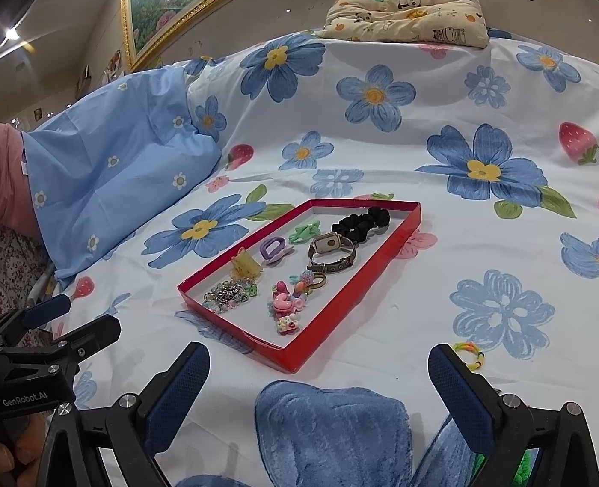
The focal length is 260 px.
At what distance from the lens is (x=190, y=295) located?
322 millimetres

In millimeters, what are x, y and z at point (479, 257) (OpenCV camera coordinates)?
(203, 12, 248)

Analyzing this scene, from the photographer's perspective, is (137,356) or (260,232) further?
(260,232)

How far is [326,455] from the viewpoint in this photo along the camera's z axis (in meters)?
0.116

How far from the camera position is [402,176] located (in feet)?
1.521

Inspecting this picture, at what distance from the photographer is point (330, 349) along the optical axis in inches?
7.76

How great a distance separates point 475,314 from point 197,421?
245 millimetres

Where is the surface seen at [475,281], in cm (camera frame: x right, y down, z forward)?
(17.8, 3.5, 22.1)

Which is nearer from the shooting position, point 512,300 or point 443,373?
point 443,373

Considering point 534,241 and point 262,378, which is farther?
point 534,241

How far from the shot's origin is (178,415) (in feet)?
0.237

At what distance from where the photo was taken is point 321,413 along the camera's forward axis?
5.11 inches

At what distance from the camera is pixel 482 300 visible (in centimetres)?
19.9

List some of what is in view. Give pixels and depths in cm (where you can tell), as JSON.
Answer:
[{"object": "red tray", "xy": [354, 299], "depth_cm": 23.8}, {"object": "small rainbow ring", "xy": [469, 354]}]

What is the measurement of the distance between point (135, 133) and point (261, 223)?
27.70 inches

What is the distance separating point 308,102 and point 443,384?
0.675 meters

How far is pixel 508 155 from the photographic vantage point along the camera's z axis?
415mm

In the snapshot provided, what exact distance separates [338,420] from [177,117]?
1041 millimetres
